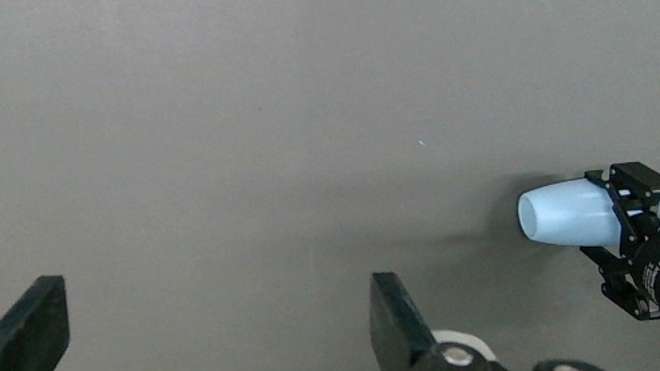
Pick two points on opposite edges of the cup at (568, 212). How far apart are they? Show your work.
Real size ≈ 7.0 cm
Edges: (567, 245), (571, 180)
Size in the image = √((571 − 567)² + (245 − 180)²) = 65 px
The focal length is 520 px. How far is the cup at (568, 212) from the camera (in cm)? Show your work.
Distance from the camera = focal length × real size / size in the image = 520 × 7.0 / 65 = 56.0 cm
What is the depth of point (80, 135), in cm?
59.5
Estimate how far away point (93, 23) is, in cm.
58.1
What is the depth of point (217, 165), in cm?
60.0
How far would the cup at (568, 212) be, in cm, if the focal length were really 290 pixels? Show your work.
Distance from the camera = focal length × real size / size in the image = 290 × 7.0 / 65 = 31.2 cm
